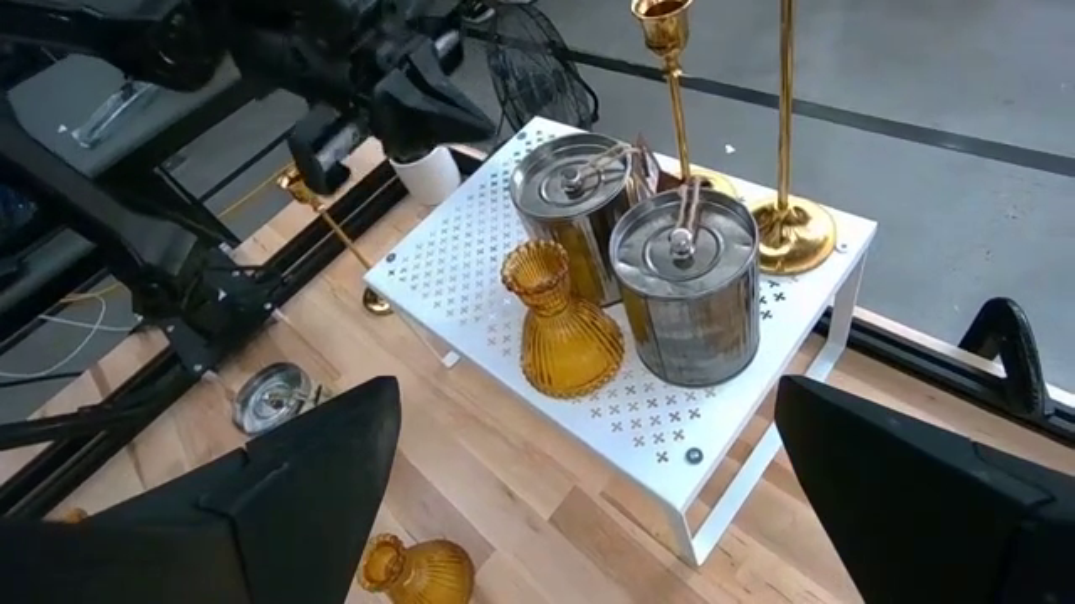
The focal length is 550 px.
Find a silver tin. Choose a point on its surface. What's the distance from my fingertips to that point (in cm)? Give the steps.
Where the fingertips would meet: at (598, 396), depth: about 10.9 cm
Silver tin: at (689, 299), depth: about 25.9 cm
Ahead = object depth - fingertip depth = 25.9 - 10.9 = 15.0 cm
Right of the fingertips: about 5.8 cm
Down from the fingertips: about -2.0 cm
Total distance = sqrt(ahead^2 + right^2 + down^2) = sqrt(15.0^2 + 5.8^2 + (-2.0)^2) = 16.2 cm
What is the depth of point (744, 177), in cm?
177.1
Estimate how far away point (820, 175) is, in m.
1.685
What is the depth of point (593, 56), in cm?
248.0
